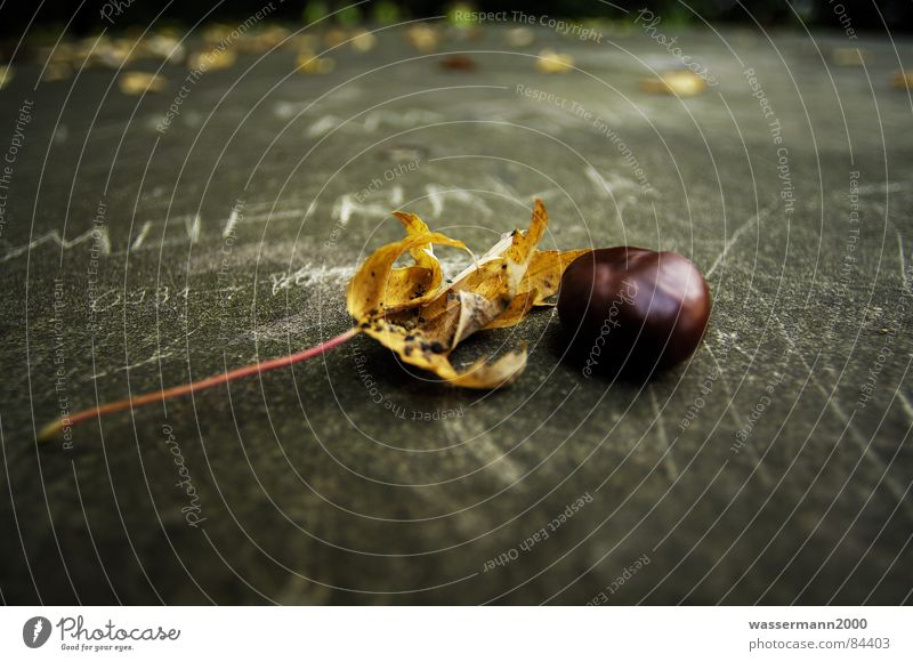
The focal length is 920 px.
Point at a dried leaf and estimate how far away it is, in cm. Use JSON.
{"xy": [457, 303], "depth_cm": 18.6}
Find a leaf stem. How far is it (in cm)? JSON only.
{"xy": [193, 386], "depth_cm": 18.0}
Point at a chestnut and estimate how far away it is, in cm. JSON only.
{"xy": [632, 309], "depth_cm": 17.4}
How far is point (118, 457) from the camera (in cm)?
16.5
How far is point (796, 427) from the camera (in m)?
0.172
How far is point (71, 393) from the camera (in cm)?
18.3
